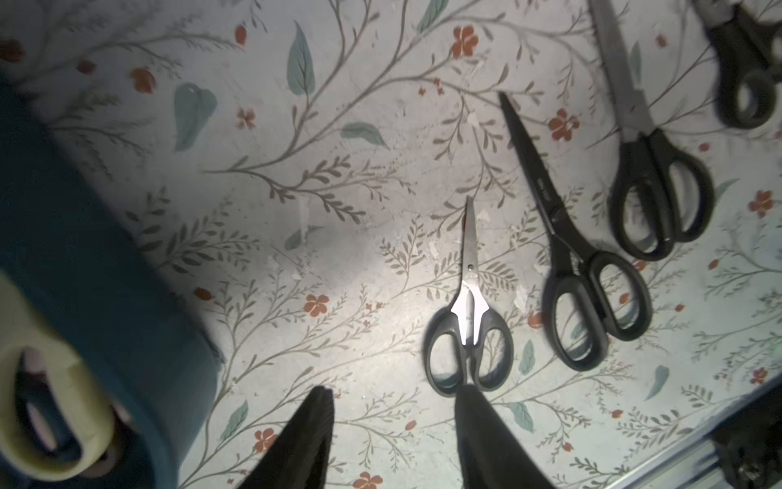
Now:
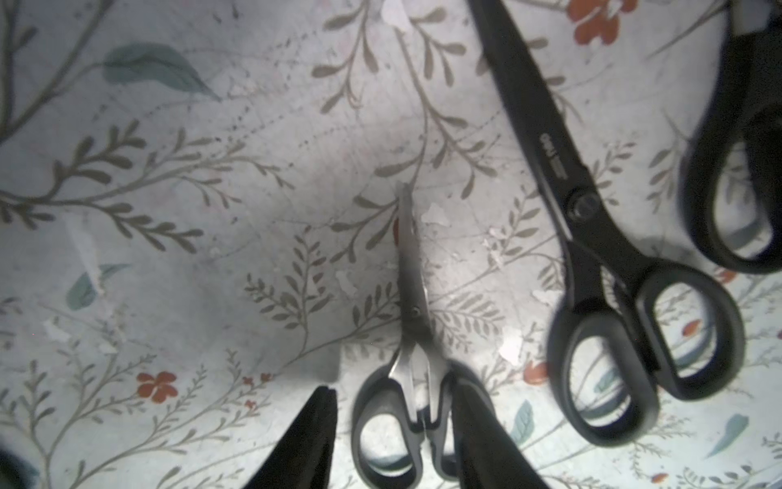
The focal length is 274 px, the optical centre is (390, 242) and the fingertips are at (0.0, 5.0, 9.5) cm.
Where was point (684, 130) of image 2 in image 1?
[606, 183]
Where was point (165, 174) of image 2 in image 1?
[355, 181]
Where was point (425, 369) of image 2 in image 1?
[472, 309]
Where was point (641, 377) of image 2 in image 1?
[597, 324]
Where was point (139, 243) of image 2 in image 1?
[332, 215]
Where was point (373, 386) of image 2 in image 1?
[440, 317]
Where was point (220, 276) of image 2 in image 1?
[368, 238]
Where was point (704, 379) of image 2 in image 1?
[634, 329]
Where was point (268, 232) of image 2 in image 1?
[398, 216]
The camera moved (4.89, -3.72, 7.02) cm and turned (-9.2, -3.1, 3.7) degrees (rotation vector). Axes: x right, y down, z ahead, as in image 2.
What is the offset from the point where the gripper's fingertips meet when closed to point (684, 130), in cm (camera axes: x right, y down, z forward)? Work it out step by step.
Match in image 1: (606, 183)
Lens distortion: small
Corrected for the turn = (606, 183) rotated by (9.2, 3.1, -3.7) degrees = (638, 115)
Parallax in x = 638 - 684 = -46 px
Pixels from centre = 638 - 390 = 248 px
Depth = (focal length · move right - pixels from centre · move ahead) / parallax = (274 · 4.89 - 248 · 7.02) / (-46) = (1339.86 - 1740.96) / (-46) = -401.1 / (-46) = 8.7 cm
Right of the camera ≈ 9.4 cm
Down from the camera ≈ -3.4 cm
Offset = (right, down, depth) - fingertips = (9.4, -3.4, 8.7) - (0.0, 5.0, 9.5) = (9.4, -8.4, -0.8) cm
If I closed now, would that point be between the fingertips? no
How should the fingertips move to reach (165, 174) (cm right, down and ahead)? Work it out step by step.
Match in image 1: (355, 181)
Lens distortion: small
Corrected for the turn = (355, 181) rotated by (9.2, 3.1, -3.7) degrees = (363, 135)
Parallax in x = 363 - 165 = 198 px
Pixels from centre = 363 - 390 = -27 px
Depth = (focal length · move right - pixels from centre · move ahead) / parallax = (274 · 4.89 - (-27) · 7.02) / 198 = (1339.86 - (-189.54)) / 198 = 1529.4 / 198 = 7.7 cm
Right of the camera = (x - centre x) · depth / focal length = (165 - 390) · 7.7 / 274 = -6.3 cm
Down from the camera = (y - centre y) · depth / focal length = (174 - 242) · 7.7 / 274 = -1.9 cm
Offset = (right, down, depth) - fingertips = (-6.3, -1.9, 7.7) - (0.0, 5.0, 9.5) = (-6.3, -6.9, -1.8) cm
If I closed now, would that point be between the fingertips? no
